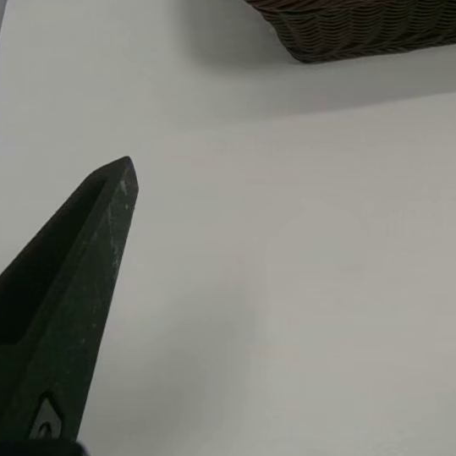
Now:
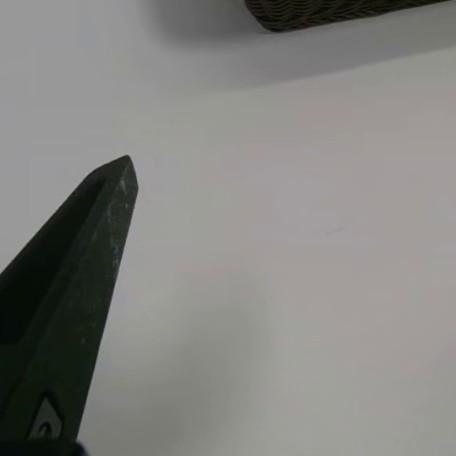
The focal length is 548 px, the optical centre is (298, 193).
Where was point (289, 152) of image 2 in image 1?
[314, 185]
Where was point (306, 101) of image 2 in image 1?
[333, 135]
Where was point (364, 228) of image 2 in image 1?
[384, 267]
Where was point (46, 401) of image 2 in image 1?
on the gripper
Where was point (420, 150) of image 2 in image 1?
[443, 190]
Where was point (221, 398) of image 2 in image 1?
[235, 430]
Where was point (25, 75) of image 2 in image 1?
[58, 92]
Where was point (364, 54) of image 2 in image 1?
[392, 90]
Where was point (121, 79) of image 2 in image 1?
[151, 102]
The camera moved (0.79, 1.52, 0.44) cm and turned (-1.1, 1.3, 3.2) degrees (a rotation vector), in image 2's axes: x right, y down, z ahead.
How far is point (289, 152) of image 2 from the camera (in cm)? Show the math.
Same point in image 1: (314, 185)
Lens distortion: small
Without the rotation = (314, 185) rotated by (1.1, -1.3, -3.2) degrees = (301, 174)
Disparity in y = 174 - 152 = 22 px
Pixels from centre = 174 - 193 = -19 px
Depth = (focal length · move down - pixels from centre · move ahead) / disparity = (548 · 1.52 - (-19) · 0.44) / 22 = (832.96 - (-8.36)) / 22 = 841.32 / 22 = 38.2 cm
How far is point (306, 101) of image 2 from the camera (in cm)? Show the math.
Same point in image 1: (333, 135)
Lens distortion: small
Without the rotation = (333, 135) rotated by (1.1, -1.3, -3.2) degrees = (317, 123)
Disparity in y = 123 - 101 = 22 px
Pixels from centre = 123 - 193 = -70 px
Depth = (focal length · move down - pixels from centre · move ahead) / disparity = (548 · 1.52 - (-70) · 0.44) / 22 = (832.96 - (-30.8)) / 22 = 863.76 / 22 = 39.3 cm
